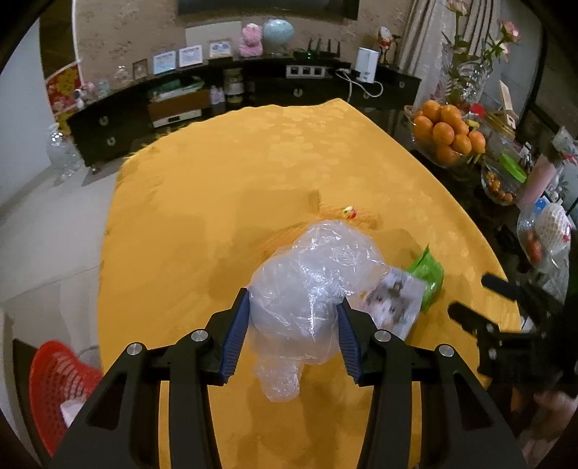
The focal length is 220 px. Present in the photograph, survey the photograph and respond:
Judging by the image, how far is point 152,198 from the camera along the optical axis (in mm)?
283

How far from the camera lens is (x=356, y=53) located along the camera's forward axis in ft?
3.38

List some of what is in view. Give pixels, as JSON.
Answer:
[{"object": "yellow foam net", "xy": [361, 217]}, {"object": "crumpled clear plastic bag", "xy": [314, 278]}, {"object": "red basket", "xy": [54, 382]}]

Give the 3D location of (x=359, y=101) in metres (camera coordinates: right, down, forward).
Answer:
(0.447, -0.890, 1.181)

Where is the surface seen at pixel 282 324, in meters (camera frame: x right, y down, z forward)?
(-0.003, 0.039, 0.097)

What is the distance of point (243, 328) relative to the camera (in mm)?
96

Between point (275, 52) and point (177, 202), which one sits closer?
point (177, 202)

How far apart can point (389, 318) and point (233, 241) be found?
0.18 meters

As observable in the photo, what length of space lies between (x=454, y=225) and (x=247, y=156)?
1.177 feet

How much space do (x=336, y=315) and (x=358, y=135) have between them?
17.24 inches

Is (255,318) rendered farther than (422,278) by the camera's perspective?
No

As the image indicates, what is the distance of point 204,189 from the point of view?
0.30m

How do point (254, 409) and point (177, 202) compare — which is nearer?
point (254, 409)

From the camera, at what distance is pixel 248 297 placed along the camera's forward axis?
0.10 metres

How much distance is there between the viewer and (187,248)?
0.24 metres

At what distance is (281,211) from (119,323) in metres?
0.23

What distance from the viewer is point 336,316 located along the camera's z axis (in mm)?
103

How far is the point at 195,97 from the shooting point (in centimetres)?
97.5
